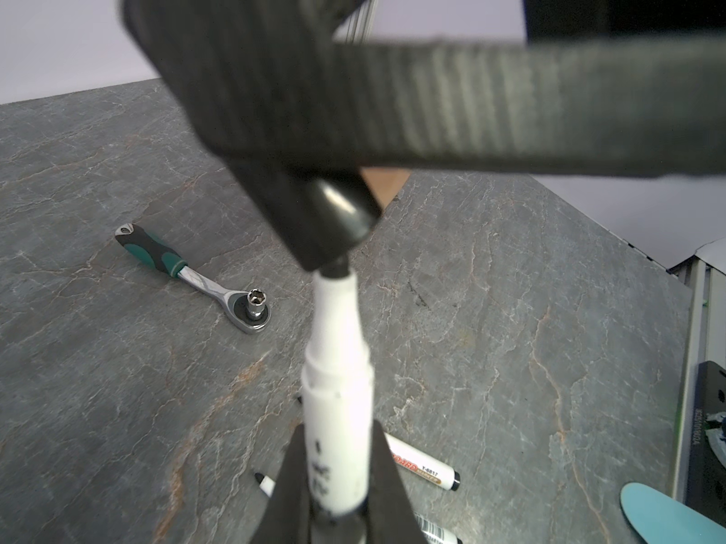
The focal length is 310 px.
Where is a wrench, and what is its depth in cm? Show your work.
Position in the image: (245, 304)
Endpoints: (125, 223), (268, 321)
Apparent size = √((268 − 125)² + (321 − 223)²) = 173 px
Real size ≈ 15.3 cm
Distance = focal length × real size ÷ apparent size = 310 × 15.3 ÷ 173 = 27.4 cm
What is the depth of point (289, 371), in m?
0.247
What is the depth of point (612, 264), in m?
0.419
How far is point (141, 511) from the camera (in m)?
0.182
